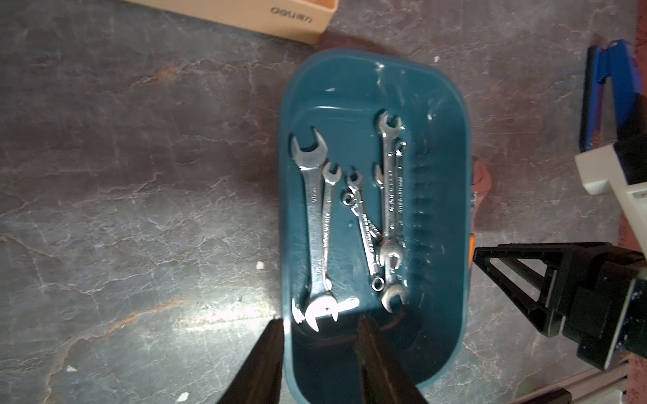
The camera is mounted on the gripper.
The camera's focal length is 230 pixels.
Hey, is the medium open-end wrench at 322,302 within 30 cm of your fingertips right now? (Y/N)

Y

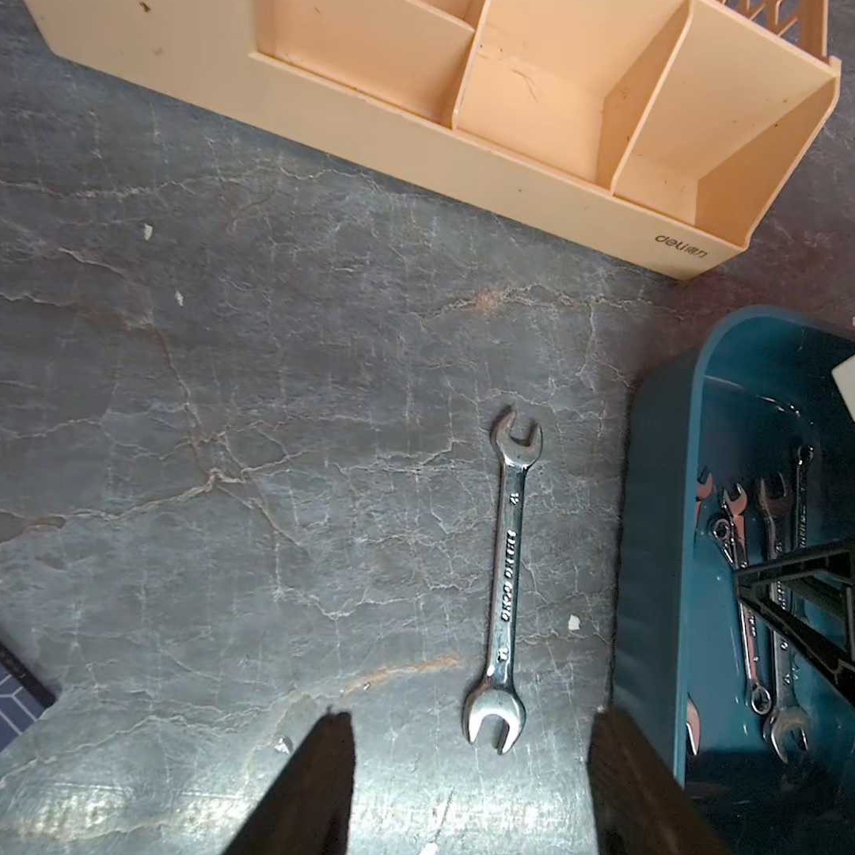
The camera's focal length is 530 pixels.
Hey, is the storage box at 575,96 within 53 cm of your fingertips right now? (Y/N)

Y

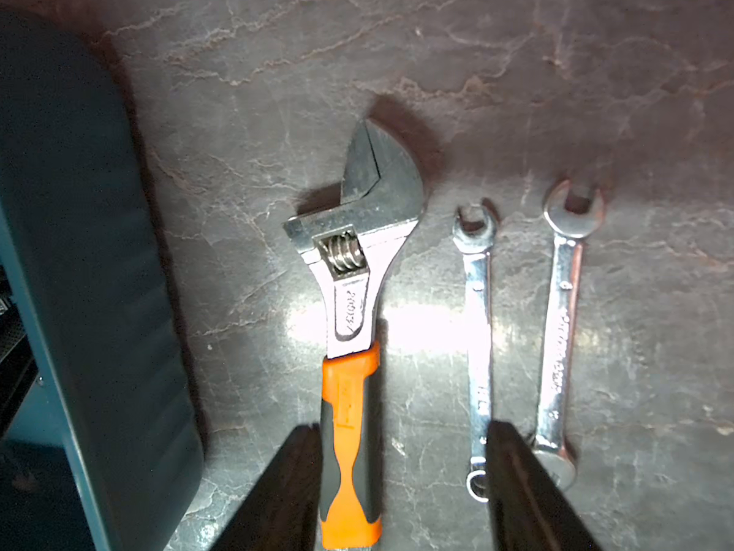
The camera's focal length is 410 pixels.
Hey, is the small silver wrench at 574,225 within 5 cm of your fingertips right now? (Y/N)

N

